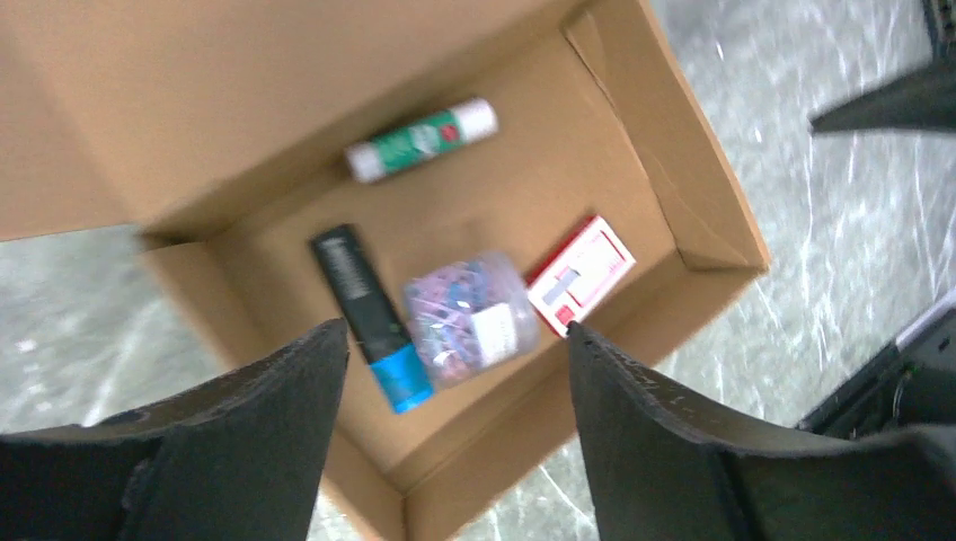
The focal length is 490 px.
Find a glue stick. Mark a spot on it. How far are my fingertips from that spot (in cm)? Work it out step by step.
Where the fingertips would meet: pixel (456, 330), depth: about 14.9 cm
Glue stick: pixel (462, 124), depth: about 26.2 cm
Ahead = object depth - fingertip depth = 26.2 - 14.9 = 11.3 cm
Right of the fingertips: about -0.1 cm
Down from the fingertips: about -9.8 cm
Distance = sqrt(ahead^2 + right^2 + down^2) = sqrt(11.3^2 + (-0.1)^2 + (-9.8)^2) = 15.0 cm
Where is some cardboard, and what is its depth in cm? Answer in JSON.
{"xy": [187, 118], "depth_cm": 18.4}
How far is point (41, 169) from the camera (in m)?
0.168
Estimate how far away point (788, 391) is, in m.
0.371
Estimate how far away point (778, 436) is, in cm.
6.5
